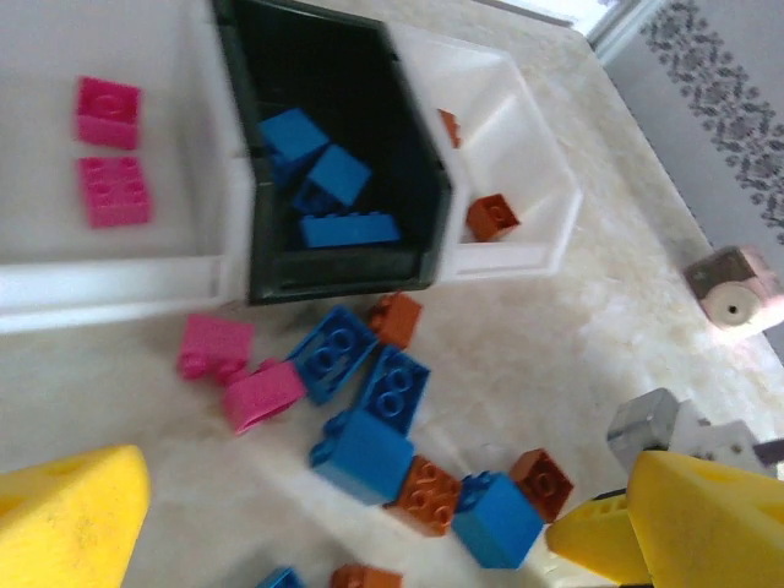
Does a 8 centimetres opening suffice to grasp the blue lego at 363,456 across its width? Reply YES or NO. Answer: YES.
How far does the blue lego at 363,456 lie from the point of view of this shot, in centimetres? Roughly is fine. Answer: 24 centimetres.
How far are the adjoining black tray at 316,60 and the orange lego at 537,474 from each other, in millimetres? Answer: 307 millimetres.
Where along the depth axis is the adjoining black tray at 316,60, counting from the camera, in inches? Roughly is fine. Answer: 13 inches.
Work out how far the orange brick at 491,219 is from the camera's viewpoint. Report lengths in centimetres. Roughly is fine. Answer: 38 centimetres.
